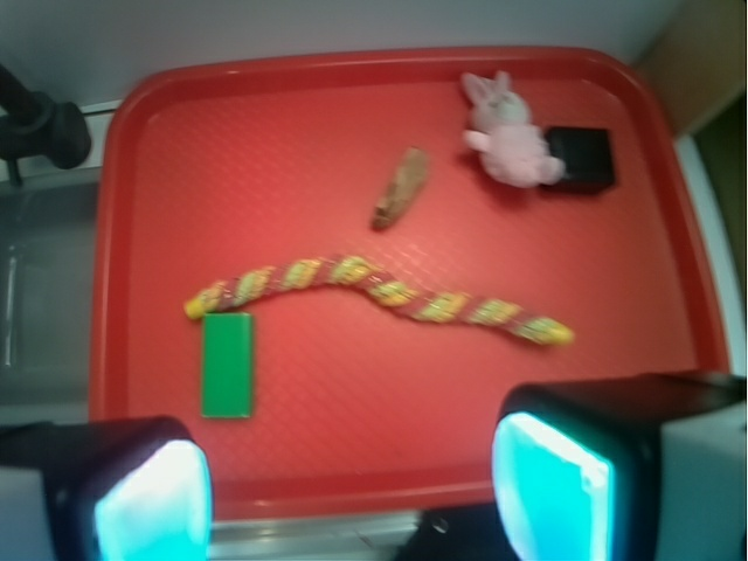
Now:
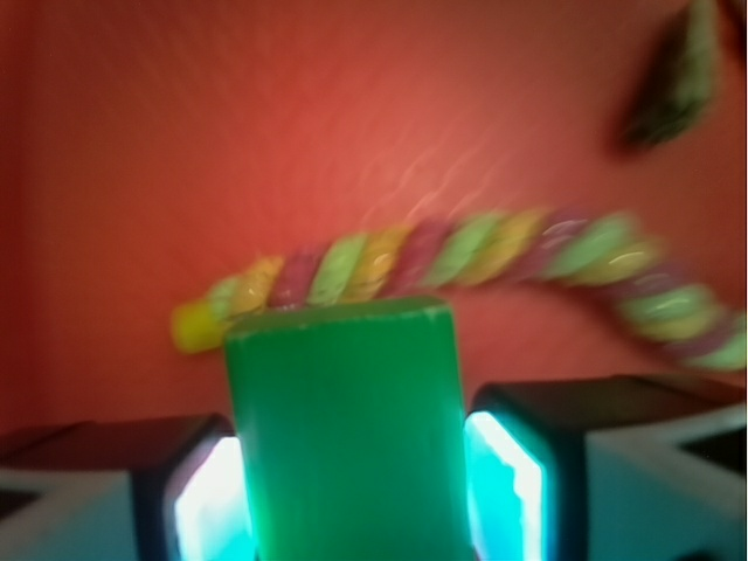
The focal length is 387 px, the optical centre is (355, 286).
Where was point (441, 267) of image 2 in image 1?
[285, 281]
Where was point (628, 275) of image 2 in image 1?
[361, 277]
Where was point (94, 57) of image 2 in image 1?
[170, 205]
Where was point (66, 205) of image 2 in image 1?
[157, 258]
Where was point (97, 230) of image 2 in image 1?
[168, 268]
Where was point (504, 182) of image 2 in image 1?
[323, 247]
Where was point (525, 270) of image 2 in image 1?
[321, 277]
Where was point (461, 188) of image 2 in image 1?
[305, 250]
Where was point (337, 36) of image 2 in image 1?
[259, 196]
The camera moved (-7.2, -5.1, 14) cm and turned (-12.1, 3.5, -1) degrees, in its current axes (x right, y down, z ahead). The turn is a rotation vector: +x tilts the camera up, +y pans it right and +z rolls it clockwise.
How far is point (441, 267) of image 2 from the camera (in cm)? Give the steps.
Same point in image 1: (285, 281)
Lens distortion: small
Corrected for the turn = (285, 281) rotated by (12.1, -3.5, 1) degrees = (259, 196)
Shift in x = 259 - 441 = -182 px
Pixels from centre = 259 - 355 = -96 px
Depth = (focal length · move right - pixels from centre · move ahead) / shift = (387 · (-7.2) - (-96) · 14) / (-182) = (-2786.4 - (-1344)) / (-182) = -1442.4 / (-182) = 7.9 cm
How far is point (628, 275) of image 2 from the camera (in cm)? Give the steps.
Same point in image 1: (361, 277)
Lens distortion: too large to triangulate
Estimated depth ≈ 8.5 cm
